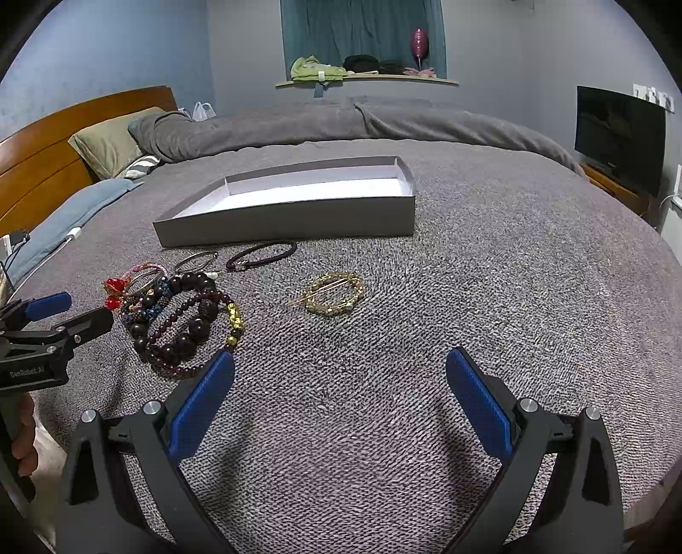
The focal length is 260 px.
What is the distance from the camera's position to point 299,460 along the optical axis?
0.343 ft

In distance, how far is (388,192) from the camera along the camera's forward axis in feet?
1.058

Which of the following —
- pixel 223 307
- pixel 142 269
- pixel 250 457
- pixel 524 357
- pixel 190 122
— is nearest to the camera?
pixel 250 457

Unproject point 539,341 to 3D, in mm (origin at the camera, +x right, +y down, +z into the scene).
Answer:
(134, 41, 133)

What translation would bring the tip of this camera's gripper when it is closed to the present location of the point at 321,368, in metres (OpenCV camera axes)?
(-0.010, 0.013, 0.012)

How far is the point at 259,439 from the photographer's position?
0.114 meters

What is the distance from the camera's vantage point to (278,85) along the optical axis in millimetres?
1864

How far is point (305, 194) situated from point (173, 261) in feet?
0.654

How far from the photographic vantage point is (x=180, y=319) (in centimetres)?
16.6

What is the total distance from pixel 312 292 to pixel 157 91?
2062 mm

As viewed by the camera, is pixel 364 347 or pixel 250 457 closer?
pixel 250 457

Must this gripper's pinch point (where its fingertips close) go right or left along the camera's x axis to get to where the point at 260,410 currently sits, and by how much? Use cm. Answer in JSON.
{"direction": "left", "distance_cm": 4.3}

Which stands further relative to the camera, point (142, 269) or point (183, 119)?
point (183, 119)

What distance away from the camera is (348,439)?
0.112 meters

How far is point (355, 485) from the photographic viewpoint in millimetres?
93

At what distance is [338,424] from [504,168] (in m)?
0.571

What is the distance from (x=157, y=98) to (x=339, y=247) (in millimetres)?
1973

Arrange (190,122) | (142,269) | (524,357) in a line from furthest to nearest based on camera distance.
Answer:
(190,122), (142,269), (524,357)

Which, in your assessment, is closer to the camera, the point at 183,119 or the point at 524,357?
the point at 524,357

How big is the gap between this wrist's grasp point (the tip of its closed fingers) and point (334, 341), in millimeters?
20

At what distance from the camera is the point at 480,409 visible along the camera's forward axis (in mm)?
75

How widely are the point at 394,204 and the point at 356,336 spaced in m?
0.119

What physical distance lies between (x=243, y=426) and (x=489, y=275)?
0.623 feet

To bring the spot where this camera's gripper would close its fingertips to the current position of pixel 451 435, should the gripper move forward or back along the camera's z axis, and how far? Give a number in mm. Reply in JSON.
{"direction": "back", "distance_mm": 25}

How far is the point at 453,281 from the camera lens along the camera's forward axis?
0.171 meters

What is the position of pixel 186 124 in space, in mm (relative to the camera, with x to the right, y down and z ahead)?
(-762, -783, 992)

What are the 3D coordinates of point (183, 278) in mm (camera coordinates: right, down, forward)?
(-131, -1, 197)
